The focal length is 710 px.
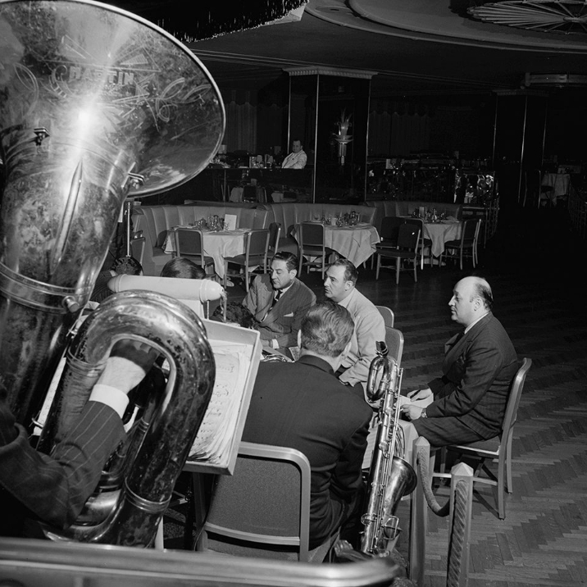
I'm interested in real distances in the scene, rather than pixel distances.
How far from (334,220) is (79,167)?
8.86 m

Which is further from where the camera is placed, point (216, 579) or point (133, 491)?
point (133, 491)

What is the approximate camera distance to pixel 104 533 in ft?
4.54

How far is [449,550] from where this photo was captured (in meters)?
2.18

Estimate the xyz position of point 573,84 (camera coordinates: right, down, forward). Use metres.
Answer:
(5.02, -3.74, 12.80)

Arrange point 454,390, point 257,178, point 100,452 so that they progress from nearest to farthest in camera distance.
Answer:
point 100,452 < point 454,390 < point 257,178

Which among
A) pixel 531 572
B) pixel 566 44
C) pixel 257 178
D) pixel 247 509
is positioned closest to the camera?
pixel 247 509

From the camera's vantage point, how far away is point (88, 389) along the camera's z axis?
1382 mm

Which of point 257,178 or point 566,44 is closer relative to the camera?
point 566,44

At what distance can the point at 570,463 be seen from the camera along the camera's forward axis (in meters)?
4.00

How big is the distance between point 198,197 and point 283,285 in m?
8.00

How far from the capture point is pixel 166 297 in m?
1.37

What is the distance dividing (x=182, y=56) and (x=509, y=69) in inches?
477

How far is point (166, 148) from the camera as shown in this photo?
170cm

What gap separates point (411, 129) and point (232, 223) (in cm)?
1305

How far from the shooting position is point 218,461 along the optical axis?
1.46 metres

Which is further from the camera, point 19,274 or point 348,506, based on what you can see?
point 348,506

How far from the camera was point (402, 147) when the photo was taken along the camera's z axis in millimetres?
20648

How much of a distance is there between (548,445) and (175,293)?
3360 mm

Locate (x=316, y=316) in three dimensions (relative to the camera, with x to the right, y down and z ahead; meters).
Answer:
(0.09, 0.09, 2.67)

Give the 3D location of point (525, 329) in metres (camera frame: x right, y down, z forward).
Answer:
(2.30, 0.36, 7.09)

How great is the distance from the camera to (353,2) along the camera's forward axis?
7133 millimetres

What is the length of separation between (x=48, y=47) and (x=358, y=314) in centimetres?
270
